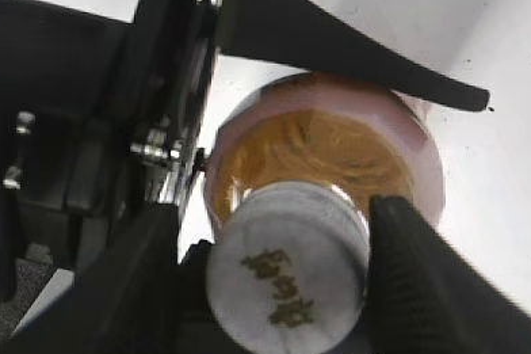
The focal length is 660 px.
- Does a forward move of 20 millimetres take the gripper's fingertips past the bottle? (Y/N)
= N
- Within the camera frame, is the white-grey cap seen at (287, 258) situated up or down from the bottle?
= down
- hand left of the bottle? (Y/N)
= Y
